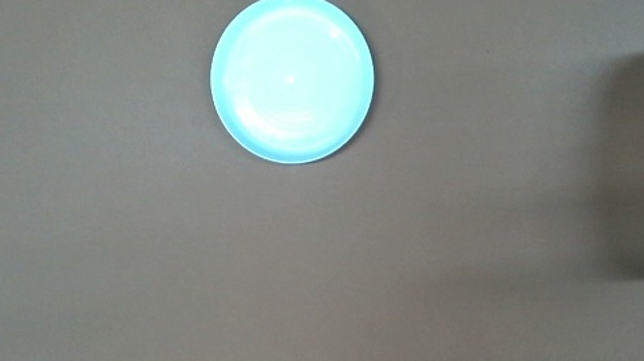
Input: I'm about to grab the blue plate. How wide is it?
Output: roughly 18.4 centimeters
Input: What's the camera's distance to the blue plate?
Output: roughly 59.5 centimeters
